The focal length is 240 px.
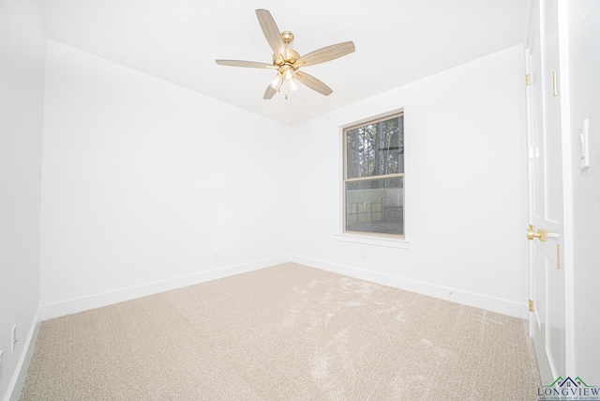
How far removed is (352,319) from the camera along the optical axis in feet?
7.27

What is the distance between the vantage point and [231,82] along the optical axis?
304 cm

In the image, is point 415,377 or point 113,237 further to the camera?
point 113,237

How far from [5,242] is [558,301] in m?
2.73

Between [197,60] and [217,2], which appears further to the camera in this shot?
[197,60]

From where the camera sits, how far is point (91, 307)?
2.47 meters

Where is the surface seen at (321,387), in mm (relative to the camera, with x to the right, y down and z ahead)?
(123, 1092, 1396)

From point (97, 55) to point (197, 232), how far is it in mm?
2266

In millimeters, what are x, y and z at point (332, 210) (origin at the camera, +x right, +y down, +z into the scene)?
(536, 171, 3955)

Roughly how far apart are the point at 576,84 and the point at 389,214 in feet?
8.88

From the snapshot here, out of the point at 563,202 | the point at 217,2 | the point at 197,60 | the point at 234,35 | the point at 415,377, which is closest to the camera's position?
the point at 563,202

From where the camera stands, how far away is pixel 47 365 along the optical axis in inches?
62.5

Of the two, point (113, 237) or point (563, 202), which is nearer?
point (563, 202)

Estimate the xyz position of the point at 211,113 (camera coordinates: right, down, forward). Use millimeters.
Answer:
(-1303, -1282, 3510)

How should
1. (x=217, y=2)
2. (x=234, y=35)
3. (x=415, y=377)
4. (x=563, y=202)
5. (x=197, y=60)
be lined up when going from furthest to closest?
(x=197, y=60)
(x=234, y=35)
(x=217, y=2)
(x=415, y=377)
(x=563, y=202)

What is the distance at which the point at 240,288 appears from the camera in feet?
10.1

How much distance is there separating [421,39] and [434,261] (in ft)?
7.70

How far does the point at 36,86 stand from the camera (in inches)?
77.6

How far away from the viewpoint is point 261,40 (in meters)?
2.27

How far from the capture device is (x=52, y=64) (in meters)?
2.31

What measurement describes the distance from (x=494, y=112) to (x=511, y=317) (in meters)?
2.01

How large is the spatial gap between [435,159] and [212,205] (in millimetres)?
3035

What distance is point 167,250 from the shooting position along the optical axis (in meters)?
3.06
